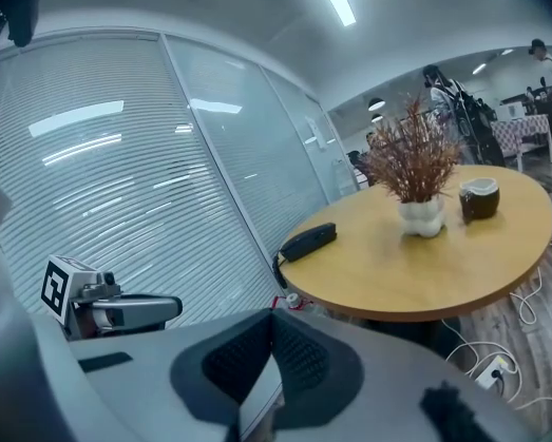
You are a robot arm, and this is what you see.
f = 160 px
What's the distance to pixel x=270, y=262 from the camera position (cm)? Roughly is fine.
83 cm.

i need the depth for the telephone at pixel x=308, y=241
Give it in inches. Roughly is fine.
19 in.

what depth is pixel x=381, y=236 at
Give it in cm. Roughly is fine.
37 cm.

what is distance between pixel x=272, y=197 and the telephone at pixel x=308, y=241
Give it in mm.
571 mm.

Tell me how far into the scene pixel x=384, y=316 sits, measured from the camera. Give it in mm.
181 mm.

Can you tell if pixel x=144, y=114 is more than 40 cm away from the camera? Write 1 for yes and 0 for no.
1

